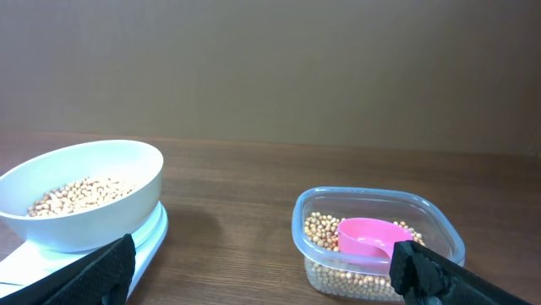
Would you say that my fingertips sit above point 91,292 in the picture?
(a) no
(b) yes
b
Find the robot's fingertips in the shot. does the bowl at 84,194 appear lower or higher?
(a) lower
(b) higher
b
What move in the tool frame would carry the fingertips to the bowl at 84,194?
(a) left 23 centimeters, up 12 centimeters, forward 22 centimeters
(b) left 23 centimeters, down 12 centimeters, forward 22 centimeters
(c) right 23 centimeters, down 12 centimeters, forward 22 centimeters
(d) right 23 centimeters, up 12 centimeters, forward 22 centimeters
b
